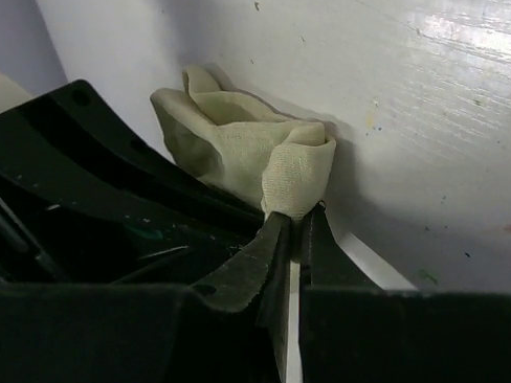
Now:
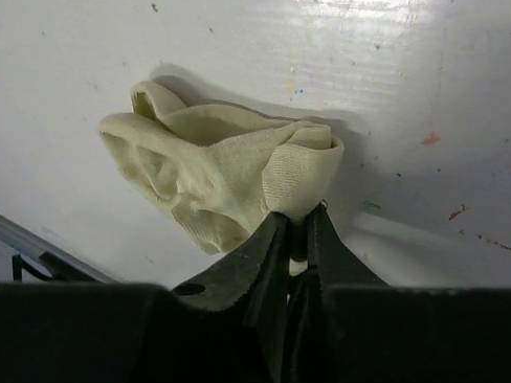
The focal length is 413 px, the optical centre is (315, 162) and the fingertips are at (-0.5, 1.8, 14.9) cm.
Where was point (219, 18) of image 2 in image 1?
[313, 30]
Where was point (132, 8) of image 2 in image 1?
[238, 3]
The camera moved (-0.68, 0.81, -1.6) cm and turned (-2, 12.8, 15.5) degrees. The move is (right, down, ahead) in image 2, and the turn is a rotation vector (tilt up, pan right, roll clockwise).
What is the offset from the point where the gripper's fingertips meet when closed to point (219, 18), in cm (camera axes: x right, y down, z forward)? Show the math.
Match in image 1: (313, 30)
Lens distortion: small
Without the rotation = (313, 30) rotated by (2, -12.8, -15.5) degrees = (180, 27)
Parallax in x = 180 − 219 = -39 px
Pixels from centre = 180 − 315 = -135 px
Depth = (focal length × move right − pixels from centre × move ahead) ÷ parallax = (413 × (-0.68) − (-135) × (-1.6)) ÷ (-39) = (-280.84 − 216) ÷ (-39) = -496.84 ÷ (-39) = 12.7 cm
Right of the camera = (x − centre x) × depth ÷ focal length = (219 − 315) × 12.7 ÷ 413 = -3.0 cm
Down from the camera = (y − centre y) × depth ÷ focal length = (18 − 162) × 12.7 ÷ 413 = -4.4 cm
Offset = (right, down, depth) − fingertips = (-3.0, -4.4, 12.7) − (-0.5, 1.8, 14.9) = (-2.5, -6.2, -2.2) cm
Between the fingers? no
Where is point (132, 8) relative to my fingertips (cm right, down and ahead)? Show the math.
Match in image 1: (238, 3)
Lens distortion: small
Without the rotation = (238, 3) rotated by (2, -12.8, -15.5) degrees = (89, 15)
Parallax in x = 89 − 132 = -43 px
Pixels from centre = 89 − 315 = -226 px
Depth = (focal length × move right − pixels from centre × move ahead) ÷ parallax = (413 × (-0.68) − (-226) × (-1.6)) ÷ (-43) = (-280.84 − 361.6) ÷ (-43) = -642.44 ÷ (-43) = 14.9 cm
Right of the camera = (x − centre x) × depth ÷ focal length = (132 − 315) × 14.9 ÷ 413 = -6.6 cm
Down from the camera = (y − centre y) × depth ÷ focal length = (8 − 162) × 14.9 ÷ 413 = -5.6 cm
Offset = (right, down, depth) − fingertips = (-6.6, -5.6, 14.9) − (-0.5, 1.8, 14.9) = (-6.1, -7.4, 0.0) cm
Between the fingers? no
